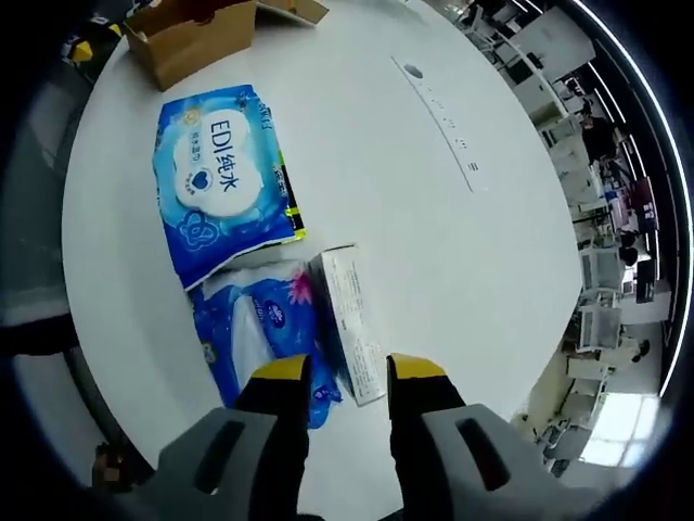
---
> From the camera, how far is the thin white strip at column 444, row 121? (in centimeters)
30.2 centimetres
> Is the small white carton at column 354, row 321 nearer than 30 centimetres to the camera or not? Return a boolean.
true
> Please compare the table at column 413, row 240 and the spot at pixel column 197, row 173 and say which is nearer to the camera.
the spot at pixel column 197, row 173
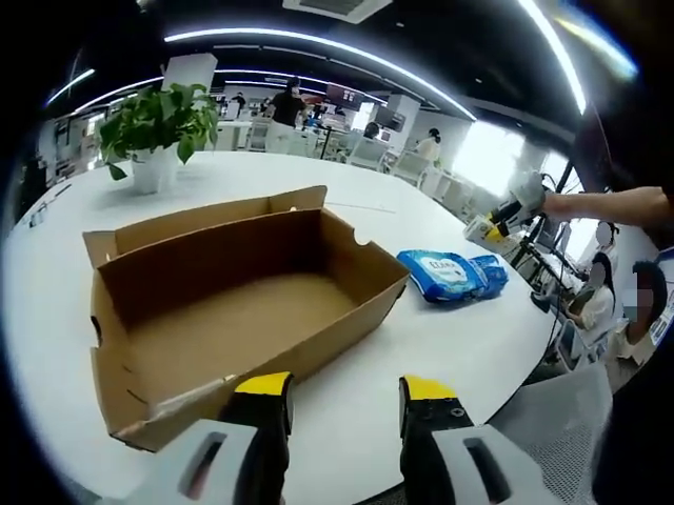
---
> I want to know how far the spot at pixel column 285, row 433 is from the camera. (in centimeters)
7.3 centimetres
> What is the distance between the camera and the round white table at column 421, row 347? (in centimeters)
27.0 centimetres
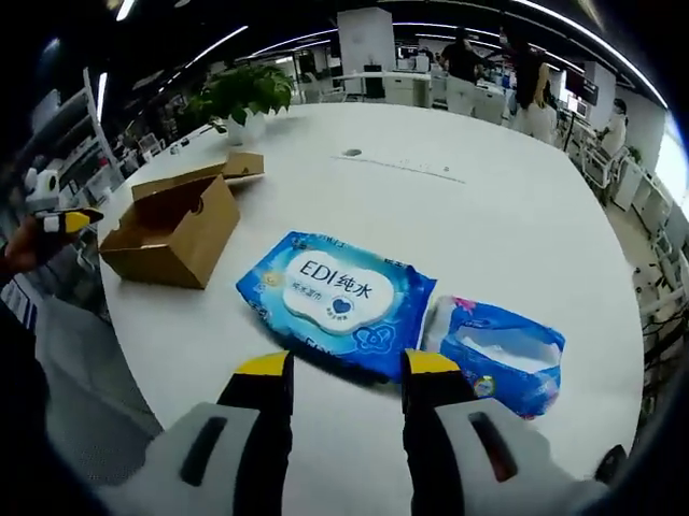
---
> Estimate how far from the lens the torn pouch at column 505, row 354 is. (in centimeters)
12.6 centimetres
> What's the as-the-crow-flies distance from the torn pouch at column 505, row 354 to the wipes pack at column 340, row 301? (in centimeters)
14.7 centimetres
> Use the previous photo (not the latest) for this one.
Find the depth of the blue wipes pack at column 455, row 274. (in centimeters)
37.7 centimetres
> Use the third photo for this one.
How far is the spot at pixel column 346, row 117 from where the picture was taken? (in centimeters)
71.3 centimetres
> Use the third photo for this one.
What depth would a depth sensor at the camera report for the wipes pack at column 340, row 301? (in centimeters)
19.9 centimetres
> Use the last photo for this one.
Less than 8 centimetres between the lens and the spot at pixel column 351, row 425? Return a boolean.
false
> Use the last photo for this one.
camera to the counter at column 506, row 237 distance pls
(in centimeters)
27.4 centimetres
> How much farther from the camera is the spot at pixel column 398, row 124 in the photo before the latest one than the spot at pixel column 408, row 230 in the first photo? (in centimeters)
274.4 centimetres
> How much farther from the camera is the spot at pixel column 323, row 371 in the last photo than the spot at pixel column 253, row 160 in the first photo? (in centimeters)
2.9 centimetres
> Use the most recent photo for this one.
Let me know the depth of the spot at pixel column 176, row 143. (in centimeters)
119.0 centimetres
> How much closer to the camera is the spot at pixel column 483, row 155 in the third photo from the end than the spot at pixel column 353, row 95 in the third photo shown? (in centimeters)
328.5 centimetres
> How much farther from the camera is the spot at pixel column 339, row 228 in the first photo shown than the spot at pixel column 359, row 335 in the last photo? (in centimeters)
4.4 centimetres
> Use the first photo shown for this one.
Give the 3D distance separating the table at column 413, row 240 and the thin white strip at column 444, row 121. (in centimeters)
22.6 centimetres
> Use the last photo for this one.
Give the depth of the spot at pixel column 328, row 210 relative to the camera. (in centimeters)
34.9 centimetres
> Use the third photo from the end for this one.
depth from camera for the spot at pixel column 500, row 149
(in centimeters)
35.4 centimetres
